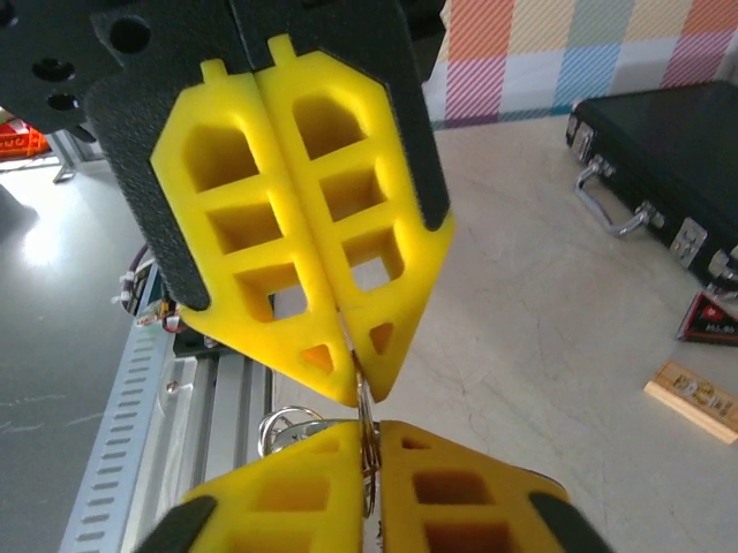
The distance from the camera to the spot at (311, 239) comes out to 8.0 centimetres.
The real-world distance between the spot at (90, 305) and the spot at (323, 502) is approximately 46.2 centimetres.
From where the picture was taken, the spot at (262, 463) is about 7.4 centimetres away.
